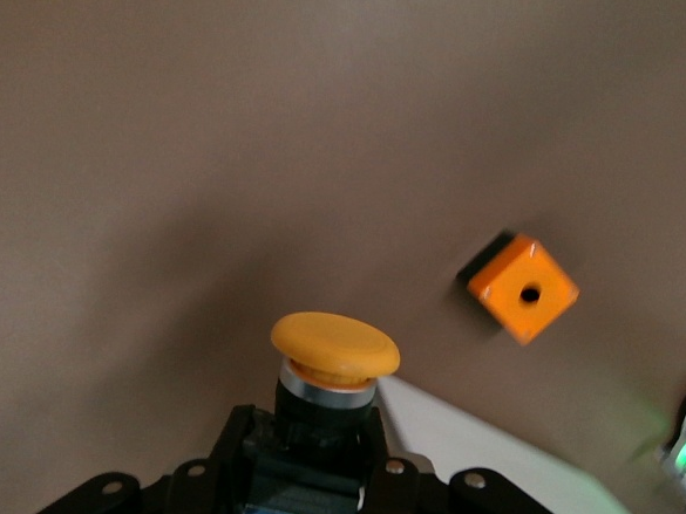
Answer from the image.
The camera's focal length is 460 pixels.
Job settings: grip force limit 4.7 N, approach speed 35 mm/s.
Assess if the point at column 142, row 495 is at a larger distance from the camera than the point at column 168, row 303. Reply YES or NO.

NO.

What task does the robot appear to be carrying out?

Handling a mushroom-head push button

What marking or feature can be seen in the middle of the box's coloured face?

There is a round, dark hole in the middle of it.

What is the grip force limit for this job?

The grip force limit is 4.7 N.

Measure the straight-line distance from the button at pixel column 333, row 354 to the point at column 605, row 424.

58.9 cm.

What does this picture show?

A black gripper holds a yellow mushroom-shaped button with a silver collar above a plain brownish surface, with an orange and black box lying nearby and a white object along the lower edge.

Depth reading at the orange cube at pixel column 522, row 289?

43.6 cm.

